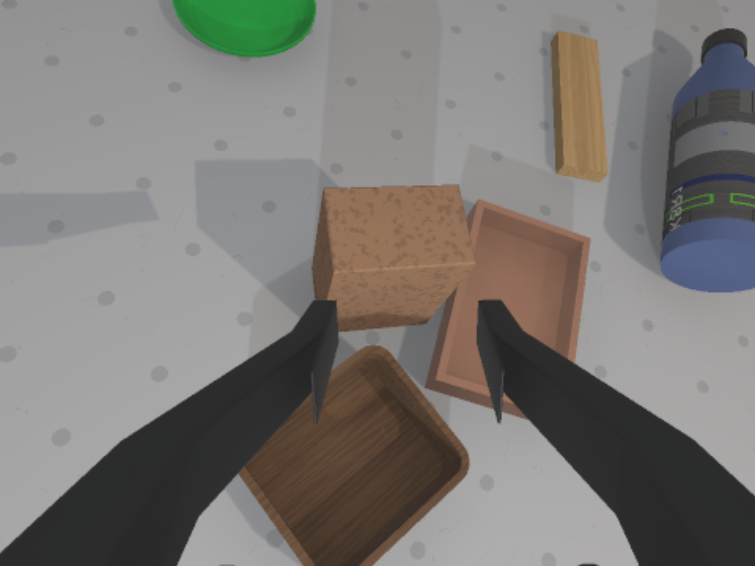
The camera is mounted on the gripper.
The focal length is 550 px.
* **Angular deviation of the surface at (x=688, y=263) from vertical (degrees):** 0 deg
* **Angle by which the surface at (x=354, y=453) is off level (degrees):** 0 deg
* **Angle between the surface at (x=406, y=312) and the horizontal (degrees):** 90 deg
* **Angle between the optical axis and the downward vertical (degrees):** 23 deg
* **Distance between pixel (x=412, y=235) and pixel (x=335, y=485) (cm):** 13.0 centimetres
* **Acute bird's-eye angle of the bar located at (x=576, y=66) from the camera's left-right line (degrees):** 85 deg
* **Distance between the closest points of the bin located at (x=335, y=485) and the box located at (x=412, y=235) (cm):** 1.8 centimetres
